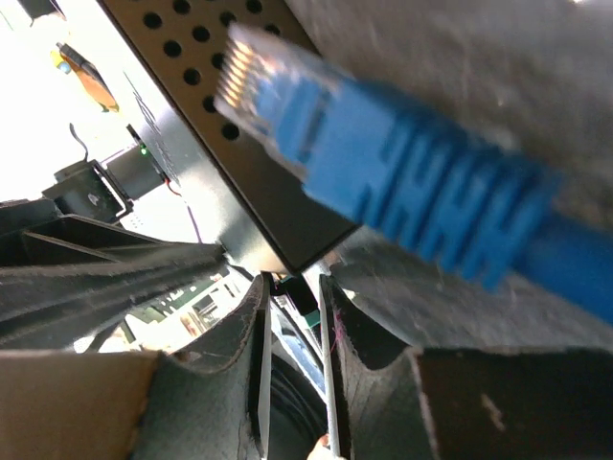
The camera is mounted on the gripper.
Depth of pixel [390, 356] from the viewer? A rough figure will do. Around 7cm.
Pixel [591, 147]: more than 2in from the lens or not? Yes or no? No.
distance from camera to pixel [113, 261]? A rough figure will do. Around 15cm.
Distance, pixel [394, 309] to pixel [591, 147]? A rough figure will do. Around 8cm.
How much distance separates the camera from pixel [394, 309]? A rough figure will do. Around 11cm.
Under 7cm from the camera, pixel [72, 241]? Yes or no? No.
